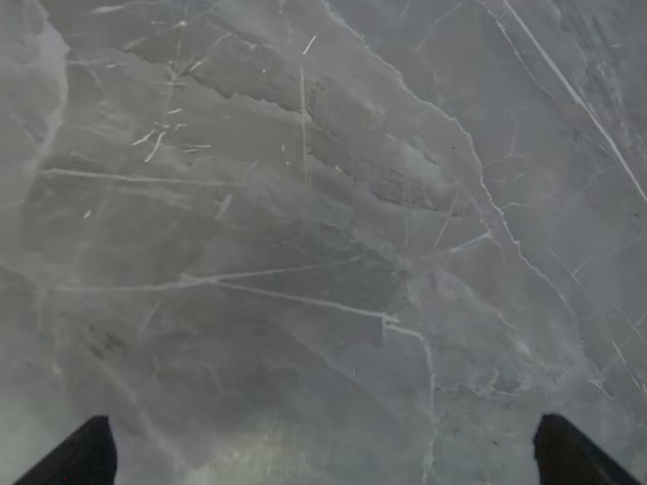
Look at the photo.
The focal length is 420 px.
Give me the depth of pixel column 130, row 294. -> roughly 0.158 meters
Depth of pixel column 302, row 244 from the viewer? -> roughly 0.186 meters
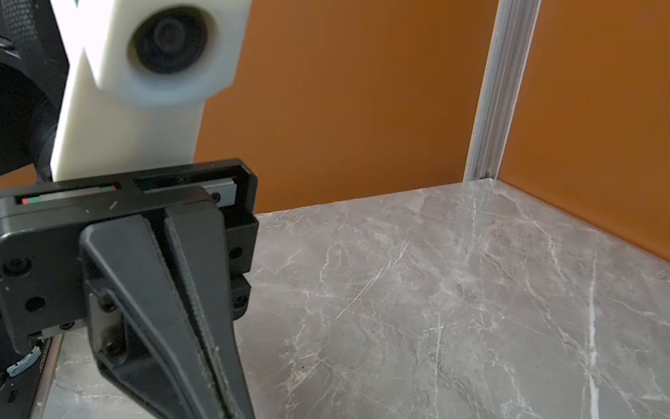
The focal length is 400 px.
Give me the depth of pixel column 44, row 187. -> roughly 0.118 meters
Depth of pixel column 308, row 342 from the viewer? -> roughly 0.404 meters
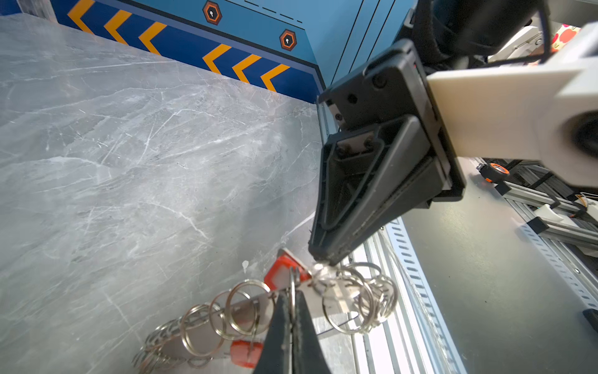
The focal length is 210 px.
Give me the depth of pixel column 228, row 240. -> roughly 0.254 meters
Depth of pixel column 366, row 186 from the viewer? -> roughly 0.109 meters
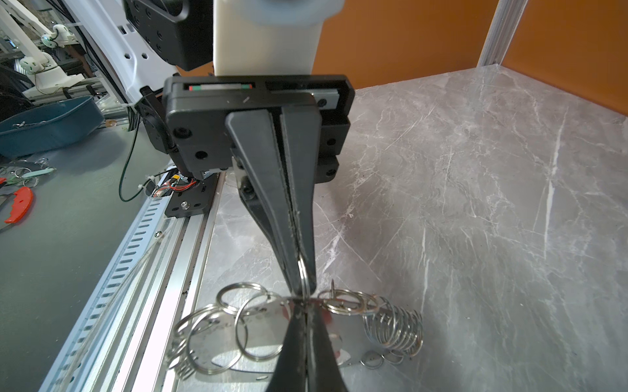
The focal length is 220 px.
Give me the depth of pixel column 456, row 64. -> roughly 0.645 meters
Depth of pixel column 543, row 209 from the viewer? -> roughly 0.285 meters
